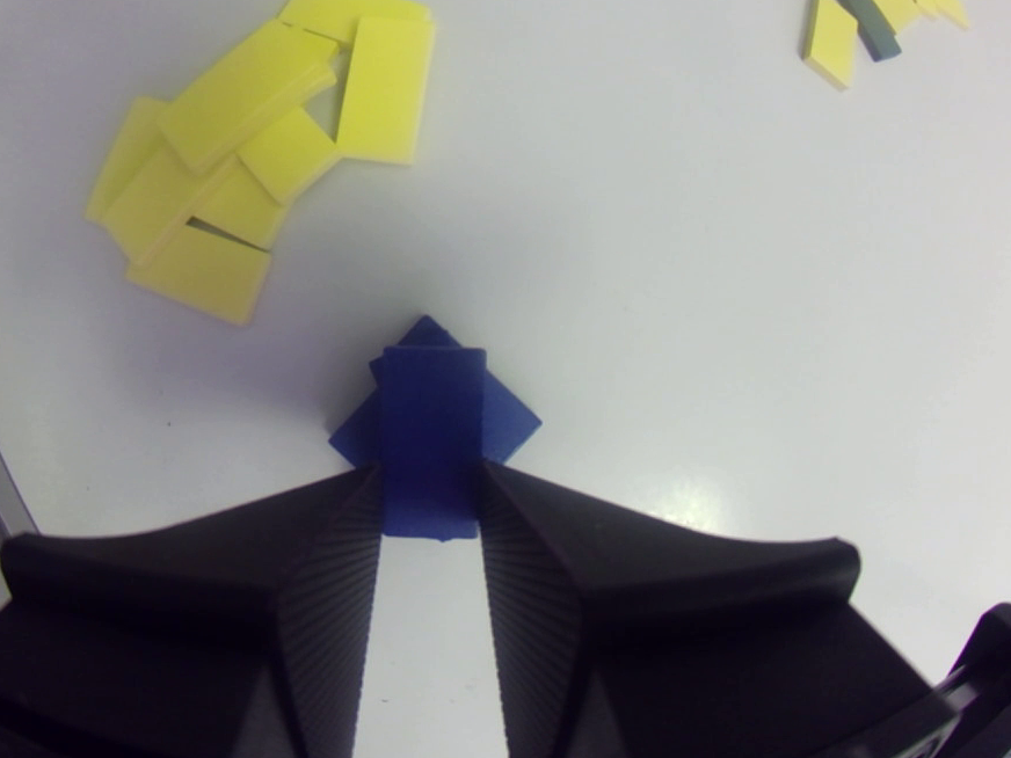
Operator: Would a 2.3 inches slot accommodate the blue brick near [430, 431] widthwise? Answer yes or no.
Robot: yes
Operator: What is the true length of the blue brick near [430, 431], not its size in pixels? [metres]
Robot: 0.049 metres
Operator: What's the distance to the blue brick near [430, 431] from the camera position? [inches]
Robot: 5.2 inches
